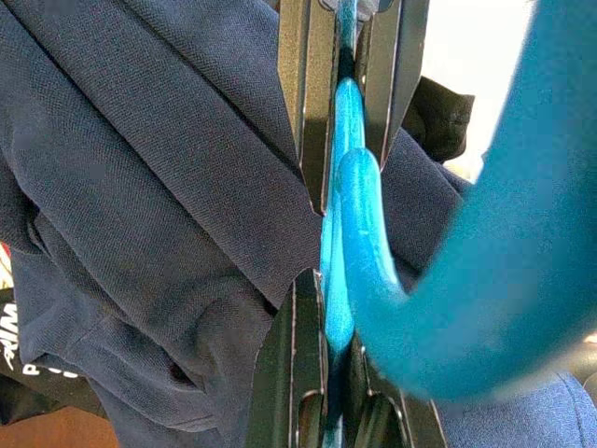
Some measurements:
Query: Range to pixel (x=383, y=418), in metres?
Result: 0.064
Query: In this picture, how far from the camera is pixel (x=315, y=25), in metres?
Result: 0.081
Query: What margin of depth does pixel (x=376, y=145) have over pixel (x=492, y=376), in metres?
Result: 0.040
Query: Tell me how far it is between pixel (x=383, y=418) and pixel (x=564, y=214). I need it in metres.
Result: 0.045
Query: Distance of pixel (x=272, y=218) from the lens, in metres?
Result: 0.166
Query: Depth of pixel (x=564, y=214) from the viewer, in metres?
Result: 0.038
Query: From the viewpoint of this shot, is pixel (x=365, y=116) under 0.06 m away? (Y/N)
Result: N.
